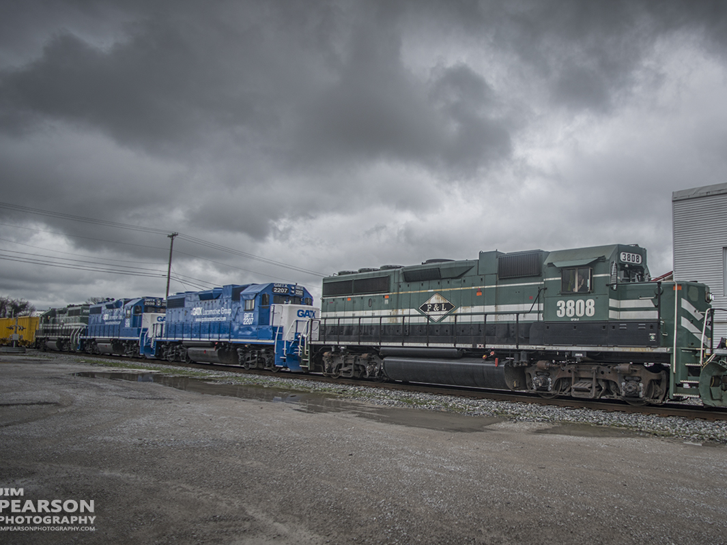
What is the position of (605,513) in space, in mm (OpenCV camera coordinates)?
(2189, 2191, 4192)

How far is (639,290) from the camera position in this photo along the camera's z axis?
10843 mm

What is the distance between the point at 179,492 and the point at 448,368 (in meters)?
9.90

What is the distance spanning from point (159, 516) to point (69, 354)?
36499 millimetres

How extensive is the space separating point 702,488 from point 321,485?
4106 mm

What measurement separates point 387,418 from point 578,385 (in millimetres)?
5313

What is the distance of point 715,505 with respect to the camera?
449 centimetres

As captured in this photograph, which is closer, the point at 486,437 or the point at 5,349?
the point at 486,437

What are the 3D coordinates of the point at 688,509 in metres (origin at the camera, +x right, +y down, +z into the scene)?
(3.06, 2.24, 4.33)

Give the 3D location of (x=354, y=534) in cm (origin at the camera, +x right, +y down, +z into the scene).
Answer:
(-7, 207, 373)

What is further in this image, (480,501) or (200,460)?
(200,460)

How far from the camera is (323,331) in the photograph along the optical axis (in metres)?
18.0

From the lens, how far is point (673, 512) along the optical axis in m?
4.27

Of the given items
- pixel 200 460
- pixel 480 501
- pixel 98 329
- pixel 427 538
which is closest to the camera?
pixel 427 538

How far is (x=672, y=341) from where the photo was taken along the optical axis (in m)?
10.2

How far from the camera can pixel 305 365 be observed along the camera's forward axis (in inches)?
740

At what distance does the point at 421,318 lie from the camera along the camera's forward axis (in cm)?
1524

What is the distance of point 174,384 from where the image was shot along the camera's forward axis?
578 inches

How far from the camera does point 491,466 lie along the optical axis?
222 inches

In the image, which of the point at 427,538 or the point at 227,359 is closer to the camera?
the point at 427,538

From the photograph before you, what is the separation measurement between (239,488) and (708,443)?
288 inches

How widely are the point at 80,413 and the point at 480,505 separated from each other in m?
7.54

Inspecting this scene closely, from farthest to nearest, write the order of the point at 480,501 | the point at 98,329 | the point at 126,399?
the point at 98,329 → the point at 126,399 → the point at 480,501
